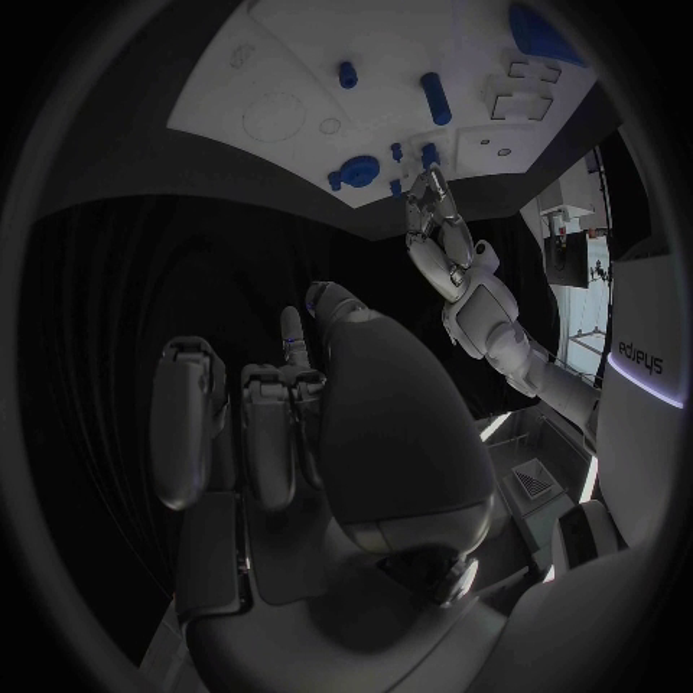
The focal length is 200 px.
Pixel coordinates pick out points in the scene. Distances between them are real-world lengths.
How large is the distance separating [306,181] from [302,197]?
2.29 inches

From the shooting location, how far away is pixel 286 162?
20.6 cm

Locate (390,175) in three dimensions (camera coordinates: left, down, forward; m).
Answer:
(-0.086, -0.243, 0.287)

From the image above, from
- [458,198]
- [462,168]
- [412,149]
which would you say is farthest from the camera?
[458,198]

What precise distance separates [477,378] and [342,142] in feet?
4.16

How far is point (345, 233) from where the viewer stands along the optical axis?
0.65 meters

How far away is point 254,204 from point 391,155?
9.50 inches

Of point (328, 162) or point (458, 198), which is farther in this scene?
point (458, 198)

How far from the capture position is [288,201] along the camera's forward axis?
32.4 cm

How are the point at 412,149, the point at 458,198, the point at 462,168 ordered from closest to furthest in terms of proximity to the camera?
1. the point at 412,149
2. the point at 462,168
3. the point at 458,198

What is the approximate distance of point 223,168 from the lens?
17.7cm

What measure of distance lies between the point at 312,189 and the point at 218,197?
16.3 centimetres

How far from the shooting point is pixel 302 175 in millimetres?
246

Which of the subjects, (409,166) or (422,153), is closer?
(422,153)

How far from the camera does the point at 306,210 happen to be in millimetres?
387

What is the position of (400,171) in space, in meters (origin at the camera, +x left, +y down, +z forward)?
(-0.100, -0.241, 0.272)

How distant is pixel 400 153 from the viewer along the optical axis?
0.679 feet

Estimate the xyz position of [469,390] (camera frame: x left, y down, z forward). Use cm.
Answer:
(-82.0, 23.1, 107.2)

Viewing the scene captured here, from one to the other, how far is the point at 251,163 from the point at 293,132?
0.07 meters

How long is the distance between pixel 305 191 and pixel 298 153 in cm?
11.2

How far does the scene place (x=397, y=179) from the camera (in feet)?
0.99

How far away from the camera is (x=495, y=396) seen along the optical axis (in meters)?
1.08
